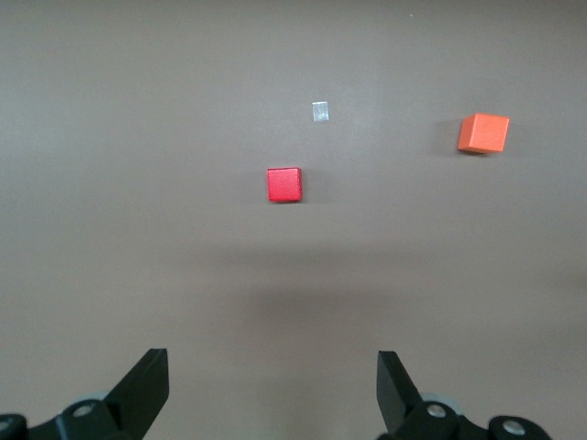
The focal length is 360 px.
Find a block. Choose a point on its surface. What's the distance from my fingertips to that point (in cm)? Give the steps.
Where the fingertips would meet: at (274, 358), depth: about 16.4 cm
Block: at (483, 132), depth: about 50.2 cm
Forward = object depth - fingertip depth = 50.2 - 16.4 = 33.8 cm
Right of the fingertips: about 27.7 cm
Down from the fingertips: about -19.2 cm
Total distance = sqrt(forward^2 + right^2 + down^2) = sqrt(33.8^2 + 27.7^2 + (-19.2)^2) = 47.7 cm
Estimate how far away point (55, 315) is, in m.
0.650
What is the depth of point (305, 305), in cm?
61.3
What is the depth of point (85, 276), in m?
0.634
